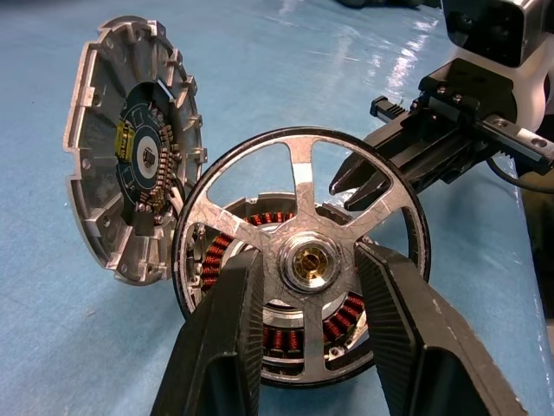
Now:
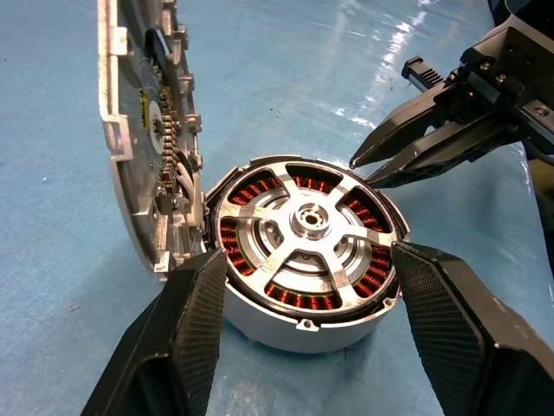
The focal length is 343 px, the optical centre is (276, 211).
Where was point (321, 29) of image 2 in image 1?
[317, 57]
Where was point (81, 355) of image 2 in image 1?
[95, 353]
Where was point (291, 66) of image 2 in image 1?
[287, 93]
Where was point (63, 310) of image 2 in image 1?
[81, 316]
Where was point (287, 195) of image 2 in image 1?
moved
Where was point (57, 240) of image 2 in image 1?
[76, 256]
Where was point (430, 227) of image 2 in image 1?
hidden
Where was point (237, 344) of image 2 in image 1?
hidden
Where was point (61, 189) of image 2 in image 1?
hidden
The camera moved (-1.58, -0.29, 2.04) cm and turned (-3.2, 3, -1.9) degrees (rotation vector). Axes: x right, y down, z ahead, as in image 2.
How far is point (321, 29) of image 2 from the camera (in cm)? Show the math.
Same point in image 1: (317, 57)
Lens distortion: small
With the camera's turn undone = (317, 57) rotated by (3.2, -3, 1.9) degrees = (305, 35)
Shift in x = 305 - 321 = -16 px
Pixels from centre = 305 - 276 = 29 px
Depth = (focal length * move right - pixels from centre * move ahead) / shift = (343 * (-1.58) - 29 * 2.04) / (-16) = (-541.94 - 59.16) / (-16) = -601.1 / (-16) = 37.6 cm
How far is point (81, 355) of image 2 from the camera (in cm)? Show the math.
Same point in image 1: (95, 353)
Lens distortion: small
With the camera's turn undone = (95, 353) rotated by (3.2, -3, 1.9) degrees = (71, 329)
Shift in y = 329 - 355 = -26 px
Pixels from centre = 329 - 211 = 118 px
Depth = (focal length * move down - pixels from centre * move ahead) / shift = (343 * (-0.29) - 118 * 2.04) / (-26) = (-99.47 - 240.72) / (-26) = -340.19 / (-26) = 13.1 cm
